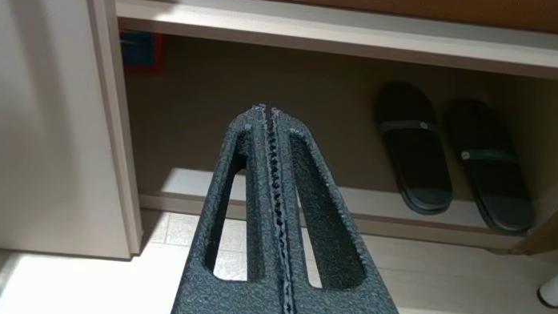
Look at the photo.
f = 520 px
**Give the range difference of the point at (387, 106) relative to the point at (72, 116).**
about 446 mm

**If you stretched a string from the point at (58, 264) straight to the point at (350, 2), how long would it be?**
about 600 mm

**Does the point at (508, 220) lie farther from the camera than the point at (350, 2)? True or false?**
true

**I'm wondering how far the point at (387, 106) is from the point at (412, 227).**
about 231 mm

**Estimate depth: the point at (58, 264).**
about 801 mm

**How far is the point at (444, 287) from me, looking through this camera?**
about 917 mm

**Find the depth of the point at (412, 227).**
about 921 mm

